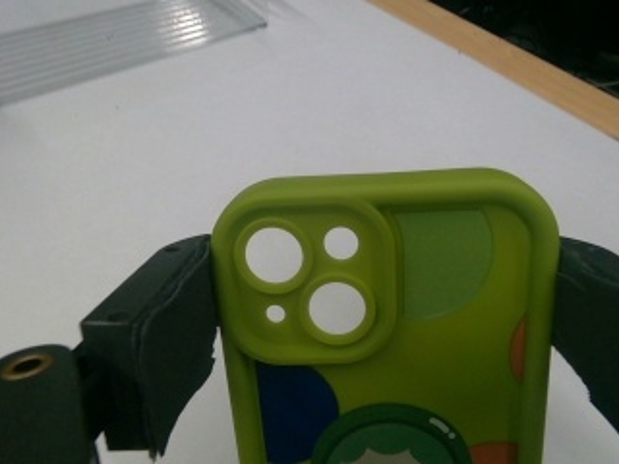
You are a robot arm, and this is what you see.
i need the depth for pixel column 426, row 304 About 8.6 centimeters.
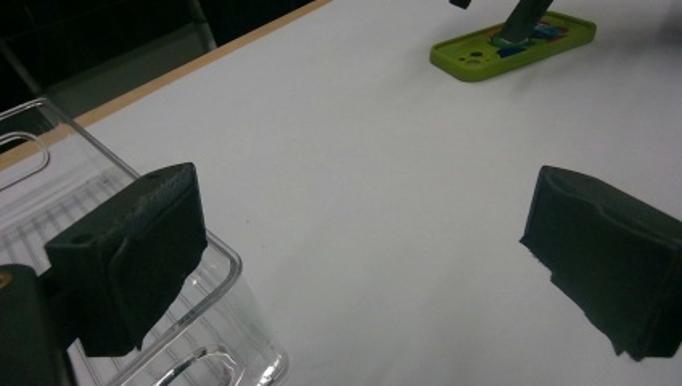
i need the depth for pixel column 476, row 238 About 19.6 centimeters.
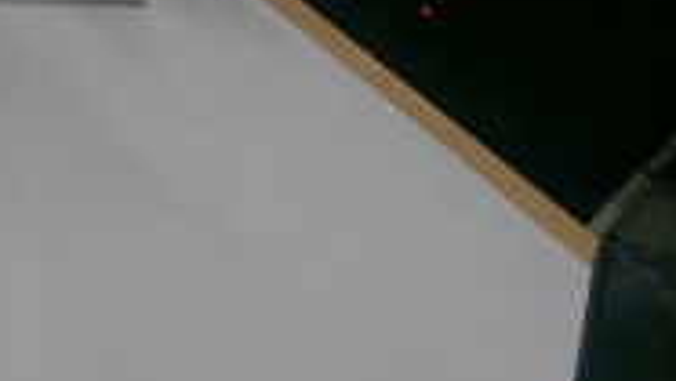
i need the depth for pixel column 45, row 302 About 23.1 centimeters.
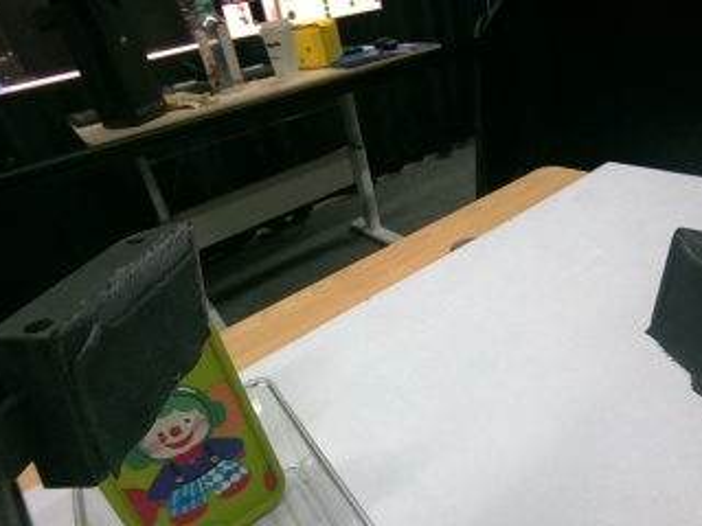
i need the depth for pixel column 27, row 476 About 37.3 centimeters.
